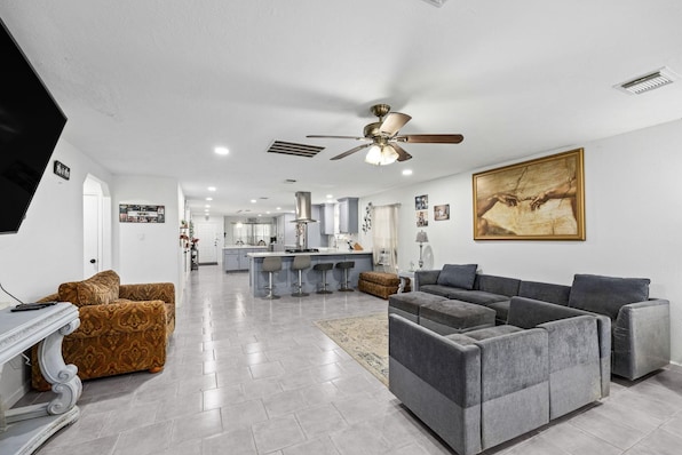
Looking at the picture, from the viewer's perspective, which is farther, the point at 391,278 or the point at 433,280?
the point at 391,278

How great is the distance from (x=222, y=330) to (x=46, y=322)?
255 centimetres

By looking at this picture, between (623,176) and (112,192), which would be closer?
(623,176)

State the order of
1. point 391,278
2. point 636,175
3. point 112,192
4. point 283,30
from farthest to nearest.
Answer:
point 391,278 → point 112,192 → point 636,175 → point 283,30

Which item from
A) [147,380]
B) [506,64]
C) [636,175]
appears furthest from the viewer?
[636,175]

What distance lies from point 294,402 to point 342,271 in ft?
17.3

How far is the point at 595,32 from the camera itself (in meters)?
1.72

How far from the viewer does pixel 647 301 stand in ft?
9.58

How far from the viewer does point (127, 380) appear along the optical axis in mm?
2781

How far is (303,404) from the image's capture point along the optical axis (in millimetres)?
2362

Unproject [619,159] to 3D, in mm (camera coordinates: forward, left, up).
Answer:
(3421, -3249, 788)

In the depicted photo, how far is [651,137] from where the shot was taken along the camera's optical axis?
10.5 ft

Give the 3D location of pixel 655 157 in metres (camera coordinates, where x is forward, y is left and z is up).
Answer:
(3.16, -3.38, 0.75)

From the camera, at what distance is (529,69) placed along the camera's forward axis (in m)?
2.08

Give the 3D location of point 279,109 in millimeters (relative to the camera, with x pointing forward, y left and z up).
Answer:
(2652, 559, 1073)

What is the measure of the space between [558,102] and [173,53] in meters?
3.09

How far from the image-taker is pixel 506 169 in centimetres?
461

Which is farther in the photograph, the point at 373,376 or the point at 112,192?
the point at 112,192

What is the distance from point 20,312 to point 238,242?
43.1ft

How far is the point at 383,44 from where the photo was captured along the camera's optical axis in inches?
70.2

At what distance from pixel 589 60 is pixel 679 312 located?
9.33 feet

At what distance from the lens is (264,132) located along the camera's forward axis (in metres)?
3.21

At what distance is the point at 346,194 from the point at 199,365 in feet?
19.4
